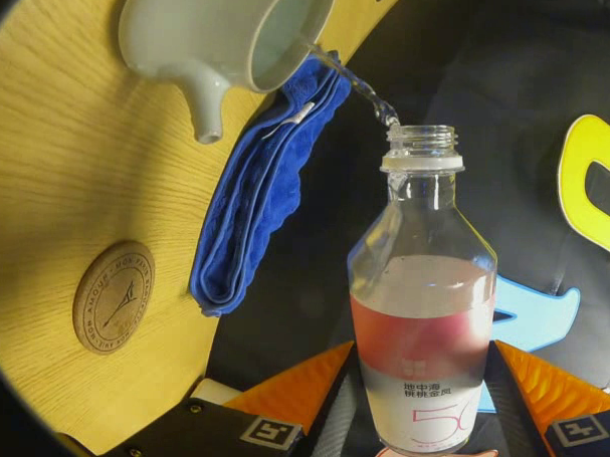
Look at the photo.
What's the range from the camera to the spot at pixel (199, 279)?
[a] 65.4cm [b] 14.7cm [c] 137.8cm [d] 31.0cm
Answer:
d
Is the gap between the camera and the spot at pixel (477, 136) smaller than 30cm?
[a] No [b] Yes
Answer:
a
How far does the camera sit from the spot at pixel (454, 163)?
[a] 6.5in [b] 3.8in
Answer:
b
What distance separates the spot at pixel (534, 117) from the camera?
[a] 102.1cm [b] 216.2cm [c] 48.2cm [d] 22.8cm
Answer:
c
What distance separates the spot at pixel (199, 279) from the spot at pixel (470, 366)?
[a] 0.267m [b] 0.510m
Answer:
a
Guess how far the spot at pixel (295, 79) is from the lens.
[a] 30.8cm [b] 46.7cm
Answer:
a
